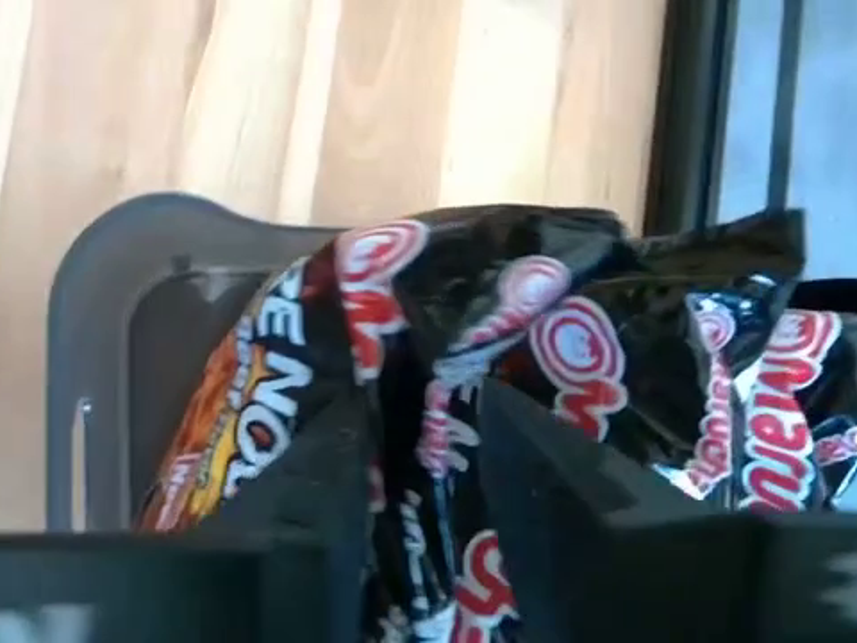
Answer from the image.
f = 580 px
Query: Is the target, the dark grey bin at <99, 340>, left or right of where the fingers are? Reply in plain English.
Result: Hmm, left.
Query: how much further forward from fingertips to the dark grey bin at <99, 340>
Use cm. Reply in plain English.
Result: 6.2 centimeters.
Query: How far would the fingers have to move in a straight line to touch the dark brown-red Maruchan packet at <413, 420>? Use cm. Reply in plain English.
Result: Close to 0.7 centimeters.
